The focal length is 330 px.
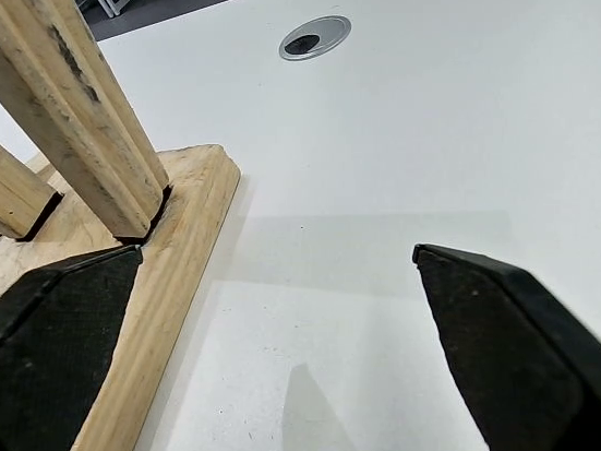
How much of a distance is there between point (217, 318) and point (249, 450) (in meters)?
0.06

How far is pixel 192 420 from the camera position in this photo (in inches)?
5.17

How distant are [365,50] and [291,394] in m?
0.23

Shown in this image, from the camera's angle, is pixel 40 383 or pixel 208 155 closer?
pixel 40 383

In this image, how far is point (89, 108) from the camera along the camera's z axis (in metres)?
0.13

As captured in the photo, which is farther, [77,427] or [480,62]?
[480,62]

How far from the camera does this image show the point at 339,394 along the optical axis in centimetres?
12.1

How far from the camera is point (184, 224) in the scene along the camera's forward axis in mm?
169

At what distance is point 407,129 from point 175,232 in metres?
0.14

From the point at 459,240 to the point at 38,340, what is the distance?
143 millimetres

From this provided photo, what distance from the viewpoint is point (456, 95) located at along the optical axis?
0.637 ft

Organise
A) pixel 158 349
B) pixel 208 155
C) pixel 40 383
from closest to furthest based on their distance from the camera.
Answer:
pixel 40 383, pixel 158 349, pixel 208 155

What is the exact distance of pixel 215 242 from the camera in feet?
0.61

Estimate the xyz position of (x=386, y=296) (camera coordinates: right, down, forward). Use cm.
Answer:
(3.5, 2.9, 13.8)

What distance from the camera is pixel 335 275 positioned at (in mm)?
150

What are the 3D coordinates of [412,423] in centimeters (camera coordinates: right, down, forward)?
(3.7, 6.5, 11.0)

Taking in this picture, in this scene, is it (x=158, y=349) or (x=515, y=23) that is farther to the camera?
(x=515, y=23)

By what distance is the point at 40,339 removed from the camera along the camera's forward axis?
0.06 m

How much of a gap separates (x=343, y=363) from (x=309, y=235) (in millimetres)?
64

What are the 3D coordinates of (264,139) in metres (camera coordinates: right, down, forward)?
(-0.025, -0.059, 0.227)

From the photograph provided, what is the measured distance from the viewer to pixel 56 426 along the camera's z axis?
59mm

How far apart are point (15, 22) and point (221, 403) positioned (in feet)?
0.51

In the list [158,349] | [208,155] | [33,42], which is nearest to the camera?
[33,42]
